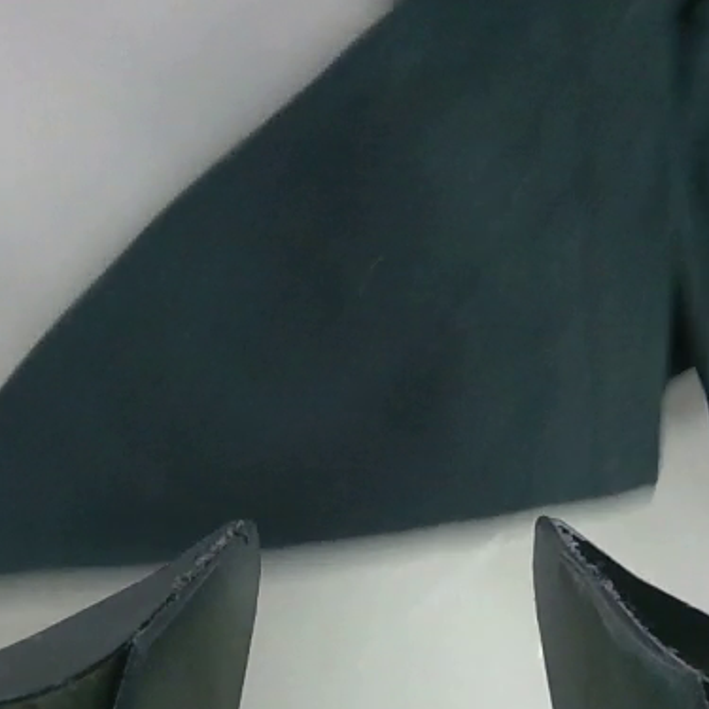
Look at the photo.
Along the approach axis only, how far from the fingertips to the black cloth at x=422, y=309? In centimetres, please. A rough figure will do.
7 centimetres more.
